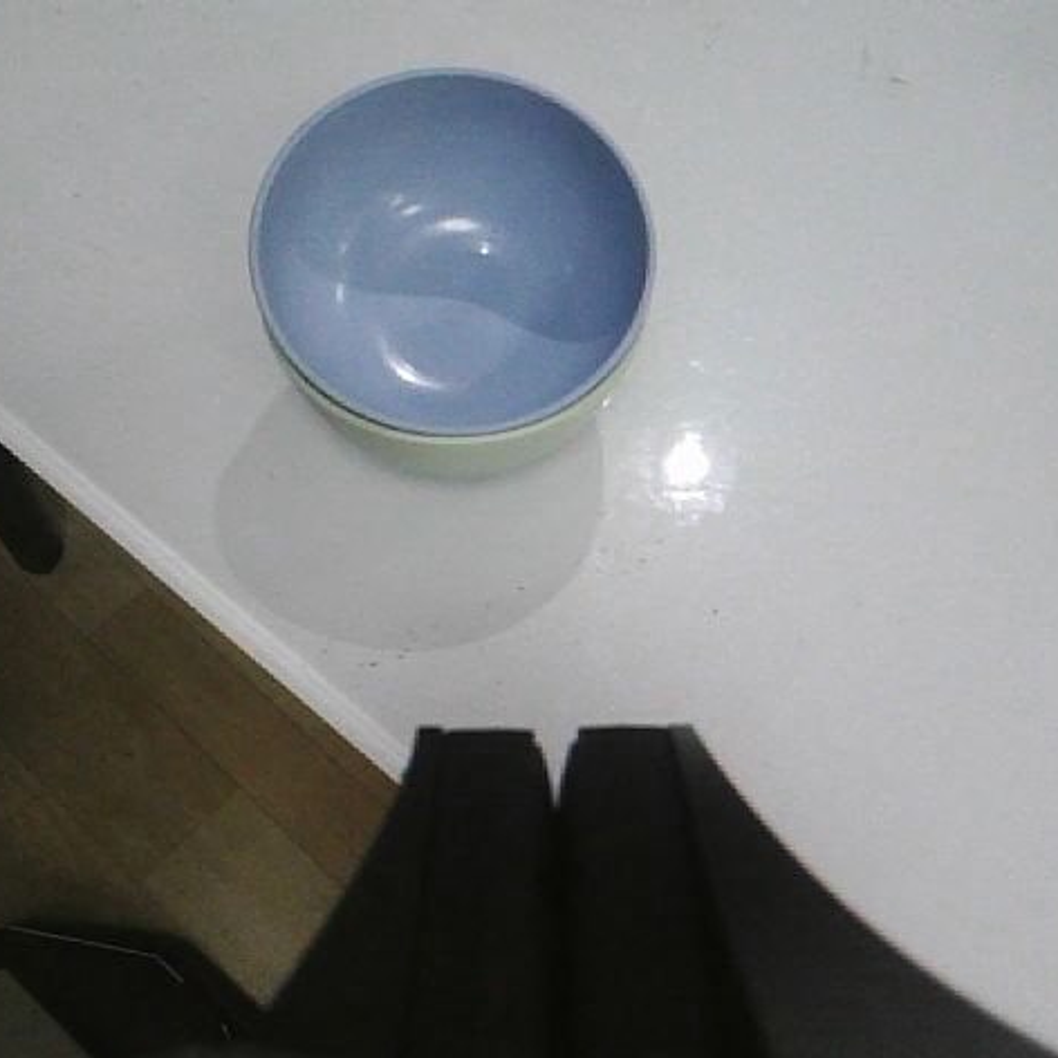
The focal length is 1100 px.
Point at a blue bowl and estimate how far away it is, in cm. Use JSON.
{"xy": [453, 243], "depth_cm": 42.6}
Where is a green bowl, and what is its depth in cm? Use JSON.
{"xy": [462, 442], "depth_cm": 34.5}
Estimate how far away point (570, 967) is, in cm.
8.4
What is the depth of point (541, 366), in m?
0.41
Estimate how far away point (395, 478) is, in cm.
40.8
